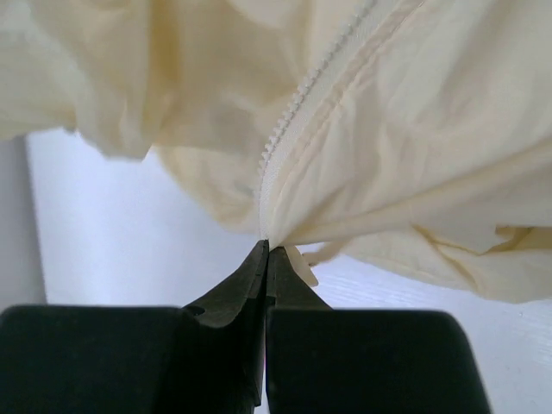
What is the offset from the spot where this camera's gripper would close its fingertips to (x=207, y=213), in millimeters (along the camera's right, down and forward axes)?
(-79, -9, 226)

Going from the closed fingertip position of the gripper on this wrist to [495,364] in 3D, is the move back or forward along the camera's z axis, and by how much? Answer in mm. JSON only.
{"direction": "forward", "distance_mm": 115}

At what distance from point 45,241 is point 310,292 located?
767 millimetres

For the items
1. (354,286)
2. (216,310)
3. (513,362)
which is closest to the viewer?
(216,310)

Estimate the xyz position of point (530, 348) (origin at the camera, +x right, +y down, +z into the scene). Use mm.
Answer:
(184, 108, 250)

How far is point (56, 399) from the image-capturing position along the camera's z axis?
29mm

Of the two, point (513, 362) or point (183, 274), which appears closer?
point (513, 362)

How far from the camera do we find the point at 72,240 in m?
0.61

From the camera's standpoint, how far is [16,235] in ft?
2.23

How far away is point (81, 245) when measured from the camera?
598mm

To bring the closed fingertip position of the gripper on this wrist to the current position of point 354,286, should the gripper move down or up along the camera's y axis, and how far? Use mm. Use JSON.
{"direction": "down", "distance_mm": 59}

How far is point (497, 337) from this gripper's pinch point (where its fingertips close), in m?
0.22

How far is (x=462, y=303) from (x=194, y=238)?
30.4cm

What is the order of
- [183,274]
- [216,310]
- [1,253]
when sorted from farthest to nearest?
[1,253], [183,274], [216,310]

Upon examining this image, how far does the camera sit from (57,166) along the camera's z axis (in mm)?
599

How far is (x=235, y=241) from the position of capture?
0.39m

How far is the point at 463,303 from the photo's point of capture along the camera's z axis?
0.27 meters

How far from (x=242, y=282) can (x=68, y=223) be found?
25.28 inches

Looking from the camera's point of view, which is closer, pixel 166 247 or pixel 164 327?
pixel 164 327

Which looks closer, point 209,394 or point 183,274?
point 209,394

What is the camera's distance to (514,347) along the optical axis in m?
0.26

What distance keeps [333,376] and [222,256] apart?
387mm

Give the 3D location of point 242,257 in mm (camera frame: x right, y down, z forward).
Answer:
(-47, 61, 389)

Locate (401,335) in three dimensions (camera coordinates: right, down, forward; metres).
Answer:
(0.011, 0.012, 0.032)

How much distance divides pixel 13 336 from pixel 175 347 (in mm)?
15

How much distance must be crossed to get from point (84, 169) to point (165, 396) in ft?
2.01

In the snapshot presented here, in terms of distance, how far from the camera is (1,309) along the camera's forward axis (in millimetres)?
654
